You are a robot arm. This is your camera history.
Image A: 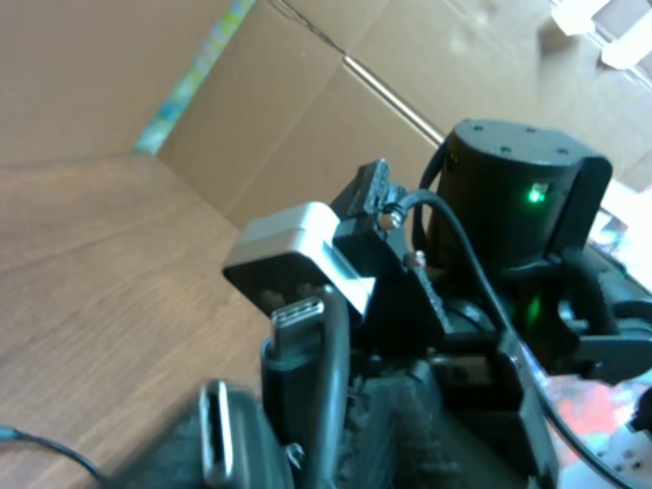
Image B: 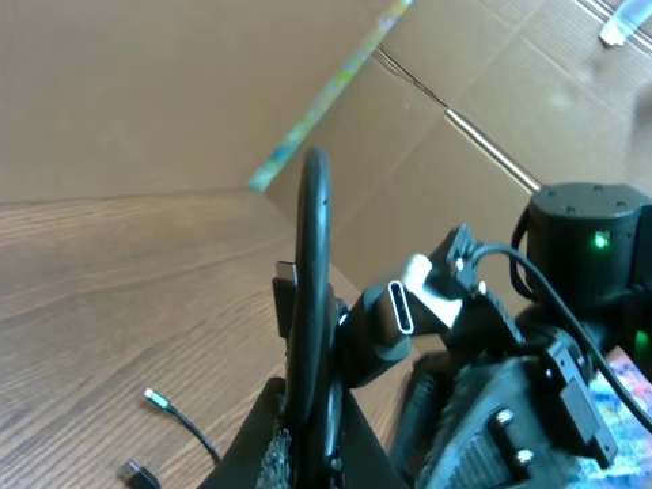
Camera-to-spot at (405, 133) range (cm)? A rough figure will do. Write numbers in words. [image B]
Ninety-eight centimetres

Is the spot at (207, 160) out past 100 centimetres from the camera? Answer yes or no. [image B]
No

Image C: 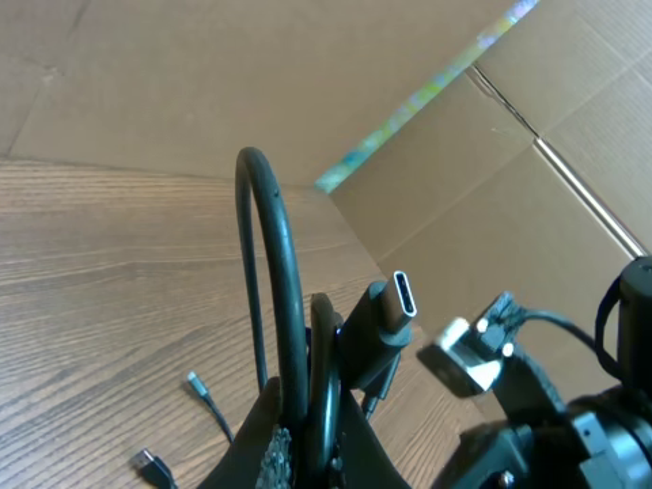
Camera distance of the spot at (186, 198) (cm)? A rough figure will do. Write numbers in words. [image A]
Ninety-five centimetres

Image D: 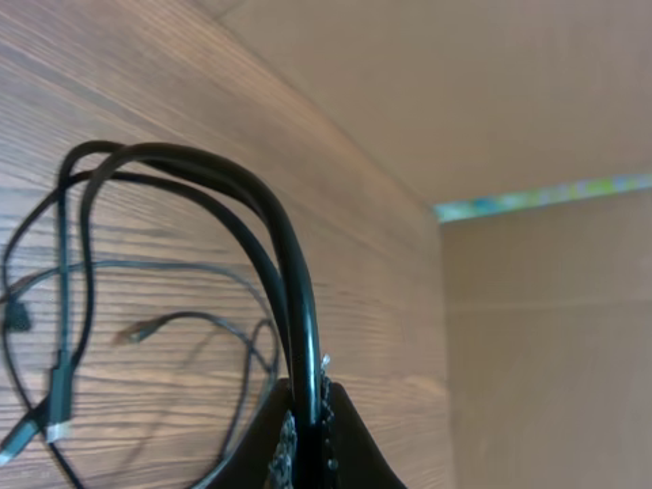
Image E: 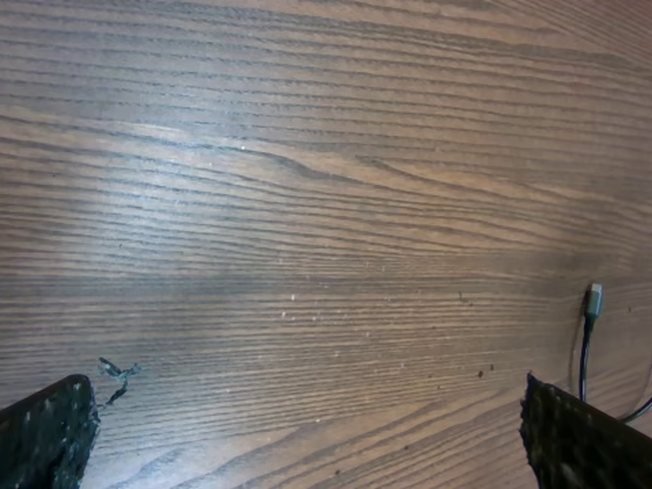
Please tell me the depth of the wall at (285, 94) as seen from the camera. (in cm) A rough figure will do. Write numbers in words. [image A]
Ninety-one centimetres

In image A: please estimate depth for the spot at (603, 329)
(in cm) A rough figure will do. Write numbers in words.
Twenty-one centimetres

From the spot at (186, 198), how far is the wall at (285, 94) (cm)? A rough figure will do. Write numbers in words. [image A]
Thirty-one centimetres

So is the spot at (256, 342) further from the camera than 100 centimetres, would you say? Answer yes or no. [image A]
No

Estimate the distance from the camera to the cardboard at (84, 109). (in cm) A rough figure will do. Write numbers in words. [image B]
Fifty-three centimetres

